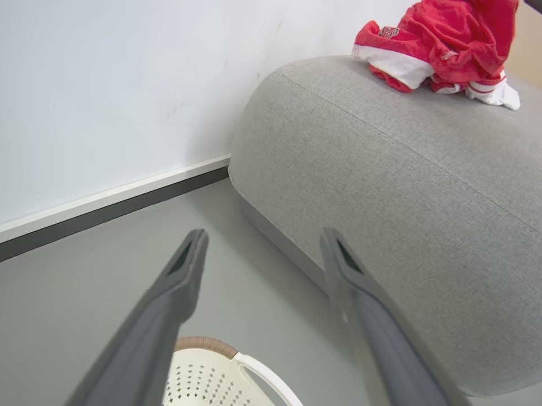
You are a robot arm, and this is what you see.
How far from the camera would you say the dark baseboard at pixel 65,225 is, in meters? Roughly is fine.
0.46m.
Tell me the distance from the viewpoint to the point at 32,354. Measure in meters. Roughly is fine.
0.33m.
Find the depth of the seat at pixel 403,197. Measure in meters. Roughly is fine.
0.33m.
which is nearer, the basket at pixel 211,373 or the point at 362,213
The basket at pixel 211,373.
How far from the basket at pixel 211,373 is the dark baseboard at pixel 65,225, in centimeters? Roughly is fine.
37cm.
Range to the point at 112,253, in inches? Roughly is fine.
19in.
